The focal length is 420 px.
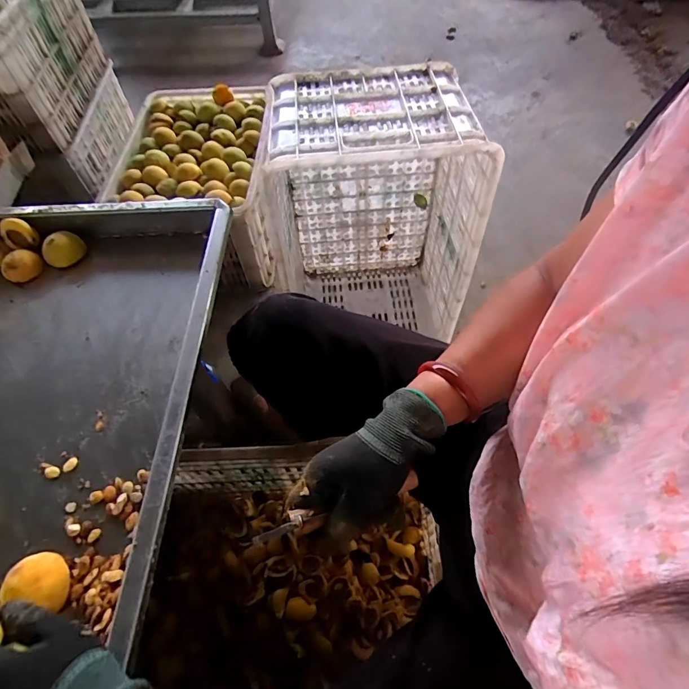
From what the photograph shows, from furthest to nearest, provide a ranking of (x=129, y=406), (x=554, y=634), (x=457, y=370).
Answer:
(x=129, y=406) > (x=457, y=370) > (x=554, y=634)

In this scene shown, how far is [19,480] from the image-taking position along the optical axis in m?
0.481

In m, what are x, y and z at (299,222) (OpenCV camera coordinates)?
(-0.104, -0.280, 0.974)

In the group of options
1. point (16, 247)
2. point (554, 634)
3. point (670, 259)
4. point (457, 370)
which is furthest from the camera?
point (16, 247)

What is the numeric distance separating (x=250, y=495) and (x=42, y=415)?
36.9cm

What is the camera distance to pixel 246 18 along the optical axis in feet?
5.872

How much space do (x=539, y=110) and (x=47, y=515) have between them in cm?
176.4

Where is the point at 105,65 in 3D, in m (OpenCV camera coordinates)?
(-0.722, -0.844, 1.285)

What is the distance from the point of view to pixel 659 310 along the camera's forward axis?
22.2 centimetres

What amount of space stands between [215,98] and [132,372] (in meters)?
0.919

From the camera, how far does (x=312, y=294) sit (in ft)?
3.637

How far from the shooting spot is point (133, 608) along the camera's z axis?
0.365 meters

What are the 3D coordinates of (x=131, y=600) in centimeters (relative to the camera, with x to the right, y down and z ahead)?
(-18.4, 22.1, 36.7)

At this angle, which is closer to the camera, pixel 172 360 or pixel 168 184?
pixel 172 360

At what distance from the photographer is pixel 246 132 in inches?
42.17

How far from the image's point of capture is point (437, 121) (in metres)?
0.642

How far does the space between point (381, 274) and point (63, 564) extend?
0.887 metres

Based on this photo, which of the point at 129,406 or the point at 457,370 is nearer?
the point at 457,370

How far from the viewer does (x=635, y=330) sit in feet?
0.780

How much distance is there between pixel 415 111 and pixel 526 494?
0.593 meters

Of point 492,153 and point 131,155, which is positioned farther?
point 131,155

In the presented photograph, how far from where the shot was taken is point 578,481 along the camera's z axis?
0.275m

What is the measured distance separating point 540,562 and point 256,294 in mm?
907
